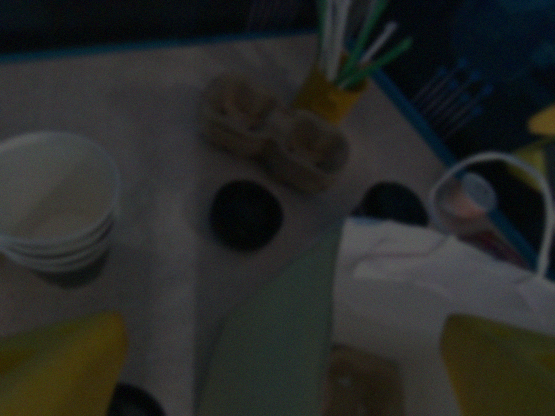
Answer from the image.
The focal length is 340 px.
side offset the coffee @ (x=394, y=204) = 13.5 cm right
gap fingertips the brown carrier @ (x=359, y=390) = 37.0 cm
